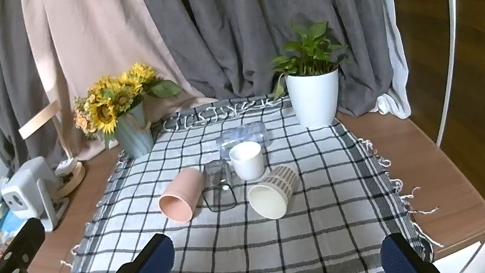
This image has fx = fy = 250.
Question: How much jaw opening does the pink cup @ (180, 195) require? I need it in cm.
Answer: ~6.9 centimetres

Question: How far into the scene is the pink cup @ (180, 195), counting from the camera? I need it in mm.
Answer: ~442 millimetres

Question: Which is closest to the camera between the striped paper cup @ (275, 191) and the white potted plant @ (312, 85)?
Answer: the striped paper cup

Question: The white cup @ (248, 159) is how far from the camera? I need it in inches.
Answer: ~19.9 inches

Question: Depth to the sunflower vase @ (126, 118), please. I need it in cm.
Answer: ~62.2 centimetres

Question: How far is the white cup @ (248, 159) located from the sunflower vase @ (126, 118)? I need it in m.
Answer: ~0.406 metres

